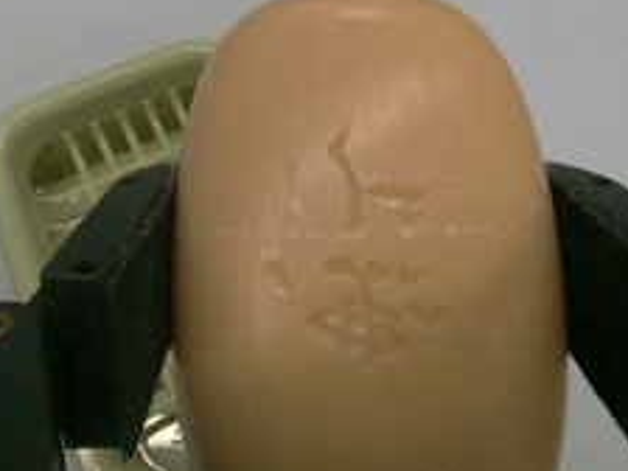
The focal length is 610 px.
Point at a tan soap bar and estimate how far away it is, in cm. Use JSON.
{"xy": [371, 340], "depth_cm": 7.0}
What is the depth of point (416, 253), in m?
0.07
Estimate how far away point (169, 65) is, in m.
0.19
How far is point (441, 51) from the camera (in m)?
0.08
